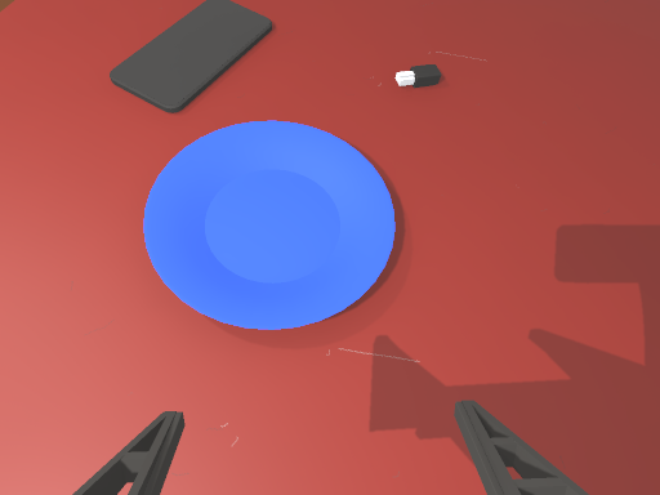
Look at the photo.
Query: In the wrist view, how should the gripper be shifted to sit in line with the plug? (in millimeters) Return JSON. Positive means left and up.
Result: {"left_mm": -100, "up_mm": 93}
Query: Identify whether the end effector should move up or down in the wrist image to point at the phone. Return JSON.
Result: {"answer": "up"}
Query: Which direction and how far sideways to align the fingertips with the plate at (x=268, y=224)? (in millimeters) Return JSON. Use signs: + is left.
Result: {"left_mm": 35}
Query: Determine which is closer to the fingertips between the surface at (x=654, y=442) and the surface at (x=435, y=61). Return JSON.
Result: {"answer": "surface at (x=654, y=442)"}
